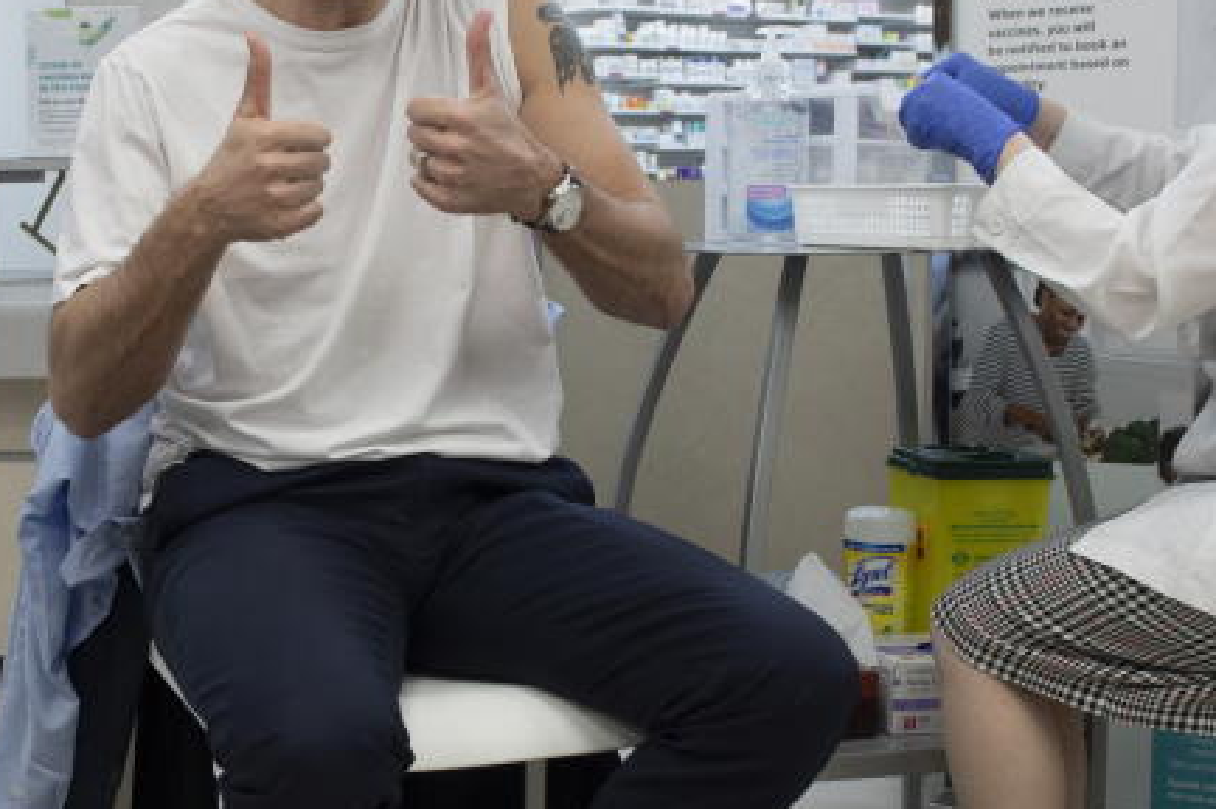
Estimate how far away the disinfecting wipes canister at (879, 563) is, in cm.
223.0
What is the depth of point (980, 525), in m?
2.332
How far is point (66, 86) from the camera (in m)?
3.812
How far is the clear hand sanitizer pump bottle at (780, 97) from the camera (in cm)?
226.2
